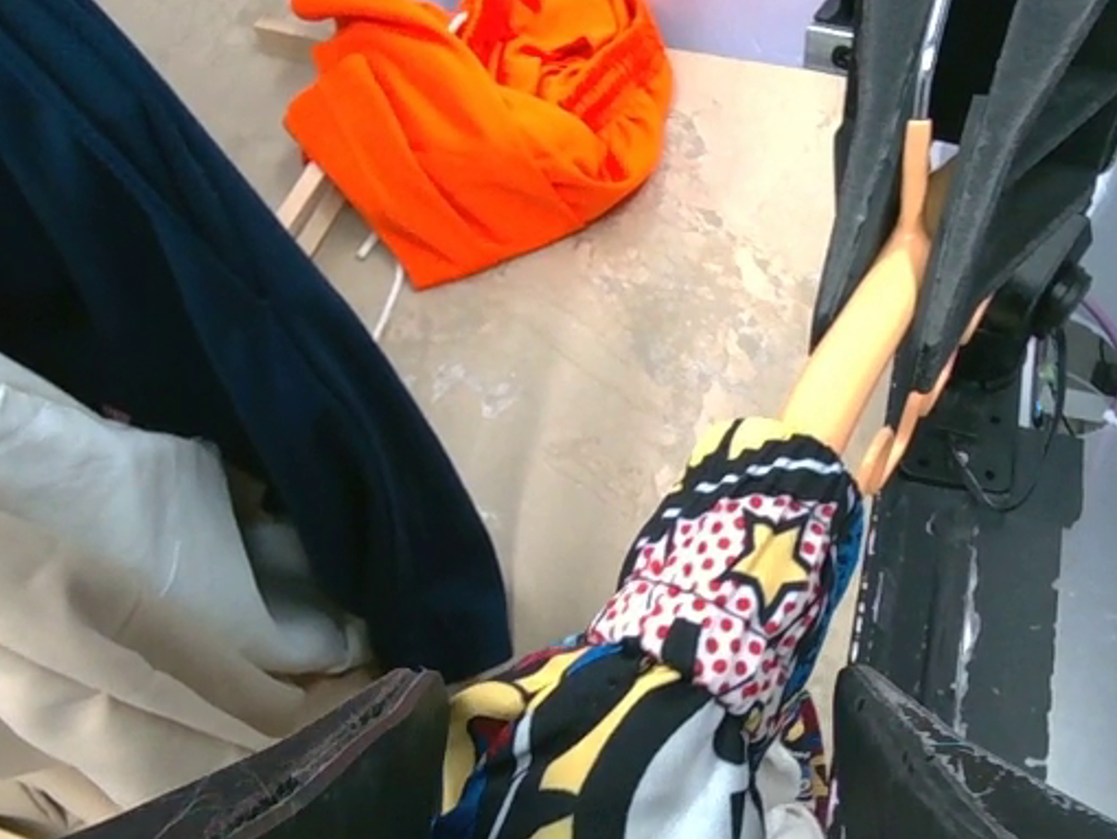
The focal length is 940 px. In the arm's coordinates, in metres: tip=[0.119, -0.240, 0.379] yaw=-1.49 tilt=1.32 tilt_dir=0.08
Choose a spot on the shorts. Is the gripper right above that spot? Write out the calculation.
Shorts: at (642, 809)
Spot straight below the gripper: (637, 691)
Error right in the image ≈ 0.002 m
Error up in the image ≈ -0.023 m
Image right, in the arm's axes = (cos(yaw), sin(yaw)) = (cos(-1.49), sin(-1.49)) = (0.081, -0.997)
Image up, in the arm's axes = (-sin(yaw), cos(yaw)) = (0.997, 0.081)
Move = error right * image right + error up * image up = 0.002 * (0.081, -0.997) + (-0.023) * (0.997, 0.081) = (-0.023, -0.004) m
Target = tip + move = (0.119, -0.240) + (-0.023, -0.004) = (0.096, -0.244) m
Length of the move = sqrt((-0.023)^2 + (-0.004)^2) = 0.023 m
Lined up (within 0.02 m)? 0.023 >= 0.02, so no
